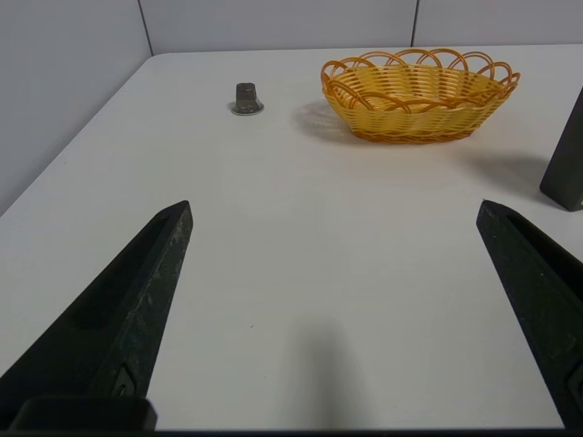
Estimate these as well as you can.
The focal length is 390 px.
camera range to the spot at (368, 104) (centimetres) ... 37.5
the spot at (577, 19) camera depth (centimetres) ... 56.2
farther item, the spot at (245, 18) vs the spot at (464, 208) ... spot at (245, 18)
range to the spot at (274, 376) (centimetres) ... 20.1
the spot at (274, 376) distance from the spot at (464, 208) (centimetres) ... 19.3
